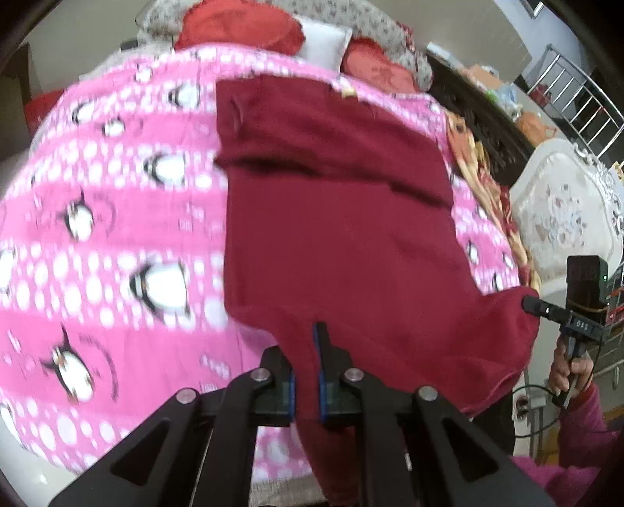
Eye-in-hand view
Tell me the distance from the camera to the point at (322,166).
(A) 12.9 cm
(B) 26.9 cm
(B)
How far away from the viewer does the point at (221,183) sit?
(A) 23.2 cm
(B) 11.5 cm
(C) 46.8 cm
(D) 5.7 cm
(A)
I'd like to know the distance between the point at (213,260) and the point at (300,248).
(A) 7.8 cm
(B) 3.1 cm
(C) 4.9 cm
(D) 1.9 cm
(A)
How far is the point at (300,248) from where the picture was taken?
(A) 10.5 cm
(B) 21.9 cm
(B)
